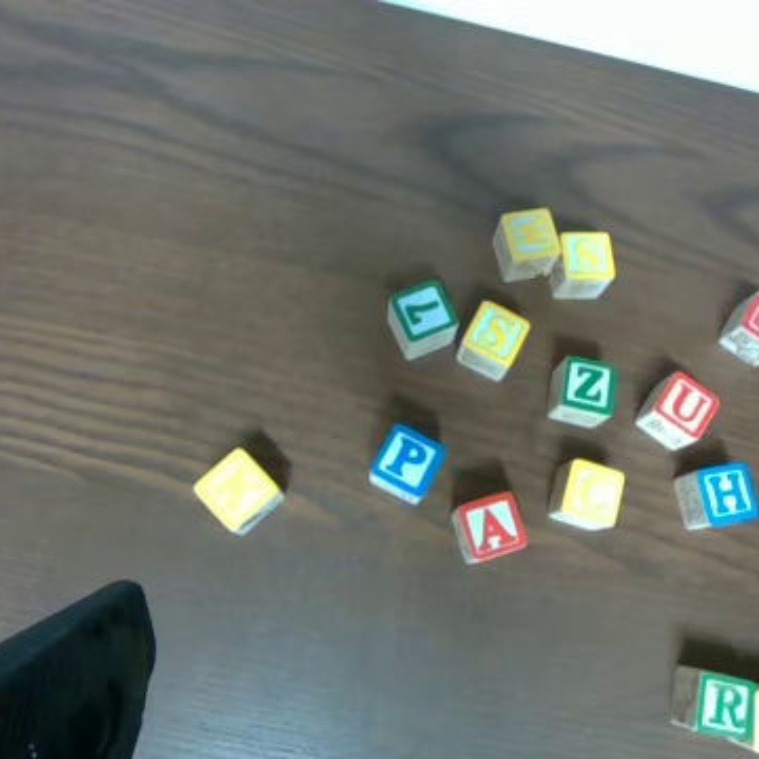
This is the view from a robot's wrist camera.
Suppose the picture is drawn on a screen starting at its top row. Which shows up first, the yellow block at [585, 245] or the yellow-bordered cube at [591, 483]?
The yellow block

Sliding the yellow block at [585, 245] straight sideways out of the frame, which way is the shorter trip, right or left?
Right

